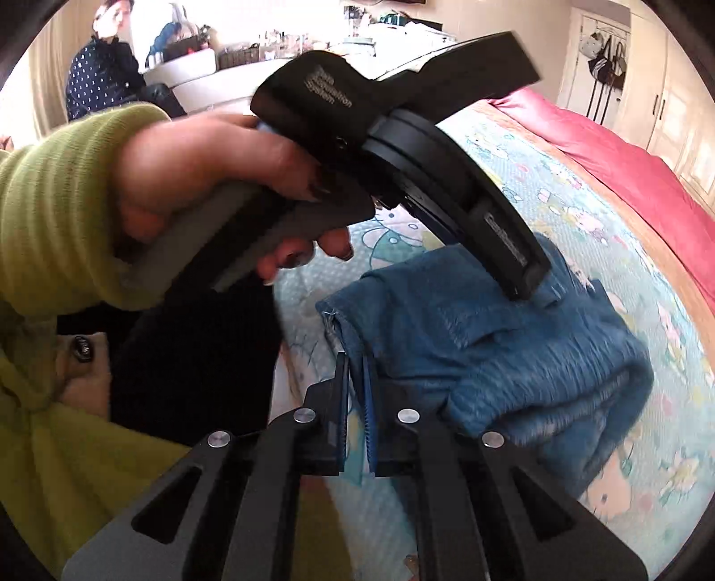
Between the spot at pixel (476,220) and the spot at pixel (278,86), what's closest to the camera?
the spot at pixel (278,86)
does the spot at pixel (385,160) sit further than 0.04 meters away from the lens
yes
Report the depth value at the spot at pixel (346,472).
approximately 0.131 meters
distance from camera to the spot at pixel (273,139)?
approximately 0.069 meters
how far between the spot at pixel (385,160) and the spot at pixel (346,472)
approximately 0.151 meters
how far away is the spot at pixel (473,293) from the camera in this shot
approximately 0.137 meters
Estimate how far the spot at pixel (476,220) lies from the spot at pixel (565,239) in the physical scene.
approximately 0.274 meters
